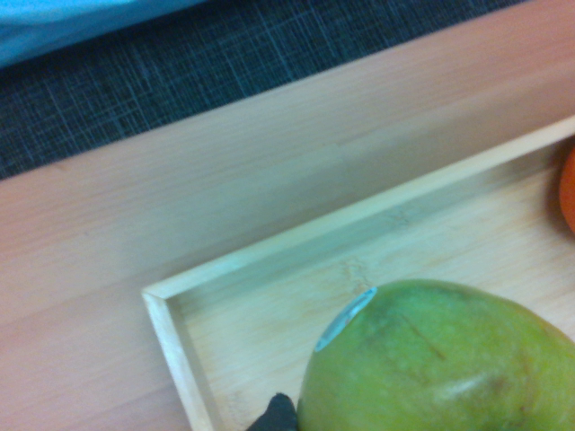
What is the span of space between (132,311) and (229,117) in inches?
4.07

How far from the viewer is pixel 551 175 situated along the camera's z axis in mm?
274

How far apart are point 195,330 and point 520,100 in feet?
0.65

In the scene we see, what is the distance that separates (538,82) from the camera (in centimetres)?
28.1

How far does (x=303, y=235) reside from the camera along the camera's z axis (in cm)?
23.9

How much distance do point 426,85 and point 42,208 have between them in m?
0.20

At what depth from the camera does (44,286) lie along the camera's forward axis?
25.1 cm

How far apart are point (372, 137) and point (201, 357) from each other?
13.4 centimetres

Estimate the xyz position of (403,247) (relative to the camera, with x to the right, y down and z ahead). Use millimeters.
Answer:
(56, 15, 263)

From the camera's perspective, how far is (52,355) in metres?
0.25

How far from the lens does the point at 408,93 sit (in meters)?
0.28

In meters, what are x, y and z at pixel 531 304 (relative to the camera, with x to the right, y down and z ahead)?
(0.119, 0.043, 0.268)

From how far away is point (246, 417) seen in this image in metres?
0.25

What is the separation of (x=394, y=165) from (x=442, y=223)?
3.6 centimetres

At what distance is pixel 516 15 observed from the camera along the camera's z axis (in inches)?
11.20

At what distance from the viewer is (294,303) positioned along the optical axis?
0.26 m

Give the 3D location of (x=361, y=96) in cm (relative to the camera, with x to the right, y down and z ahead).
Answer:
(3.7, -6.0, 27.3)

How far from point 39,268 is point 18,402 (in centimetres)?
6.0
